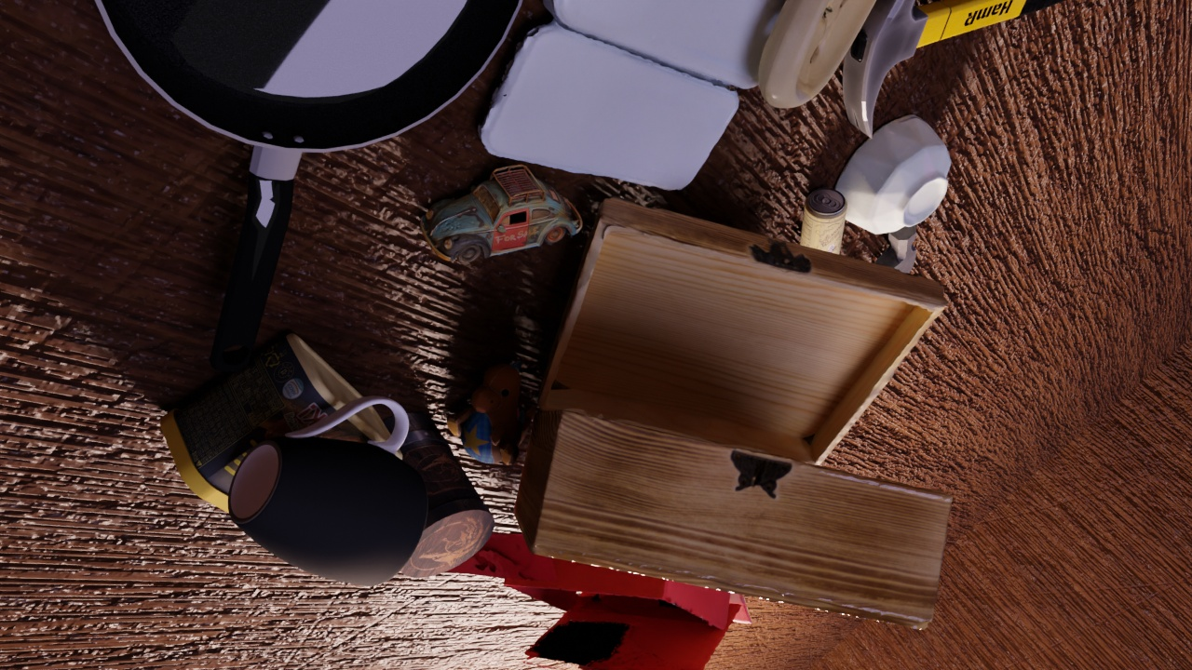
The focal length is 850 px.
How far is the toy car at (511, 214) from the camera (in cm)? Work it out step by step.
Endpoints: (425, 240), (573, 205)
True size ≈ 10.1 cm
Apparent size = √((573 - 425)² + (240 - 205)²) = 152 px
Distance from the camera = focal length · true size / apparent size = 850 · 10.1 / 152 = 56.5 cm
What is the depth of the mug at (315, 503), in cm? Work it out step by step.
Endpoints: (228, 493), (427, 493)
True size ≈ 12.5 cm
Apparent size = 427 - 228 = 199 px
Distance from the camera = focal length · true size / apparent size = 850 · 12.5 / 199 = 53.4 cm
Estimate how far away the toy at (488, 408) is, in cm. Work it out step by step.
Endpoints: (496, 365), (495, 464)
True size ≈ 8.6 cm
Apparent size = √((496 - 495)² + (464 - 365)²) = 99 px
Distance from the camera = focal length · true size / apparent size = 850 · 8.6 / 99 = 73.8 cm
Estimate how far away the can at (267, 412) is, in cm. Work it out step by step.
Endpoints: (178, 473), (359, 392)
True size ≈ 13.8 cm
Apparent size = √((359 - 178)² + (473 - 392)²) = 198 px
Distance from the camera = focal length · true size / apparent size = 850 · 13.8 / 198 = 59.2 cm
